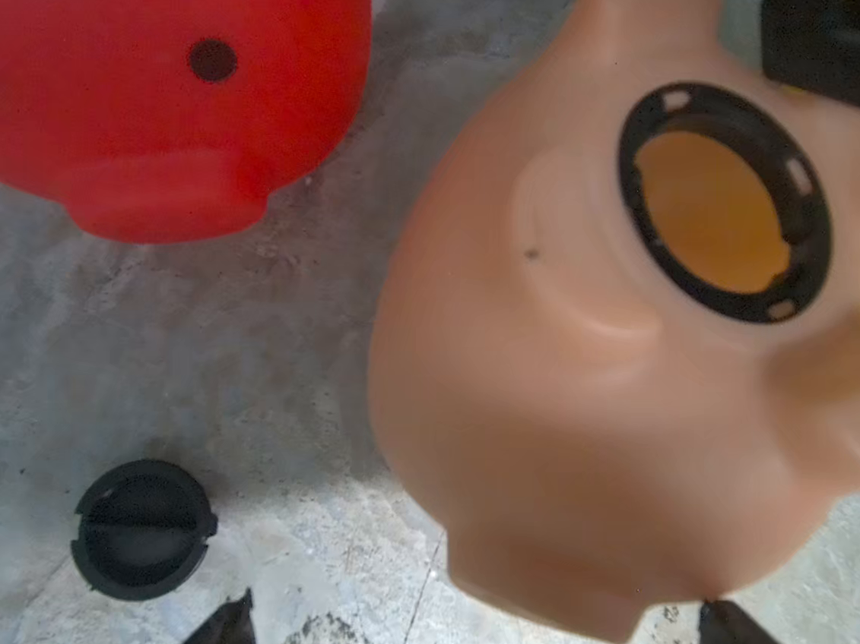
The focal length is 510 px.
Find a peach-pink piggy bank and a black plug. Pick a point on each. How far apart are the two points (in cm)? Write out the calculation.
Peach-pink piggy bank: pixel (625, 378), depth ≈ 7.5 cm
Black plug: pixel (143, 527), depth ≈ 14.4 cm
Offset across the image ≈ 12.4 cm
Depth offset = 14.4 − 7.5 = 6.9 cm
Straight-line distance = √(offset across the image² + depth offset²) = √(12.4² + 6.9²) = 14.2 cm
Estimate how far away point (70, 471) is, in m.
0.147
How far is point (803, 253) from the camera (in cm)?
8.4
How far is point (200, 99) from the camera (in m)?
0.088
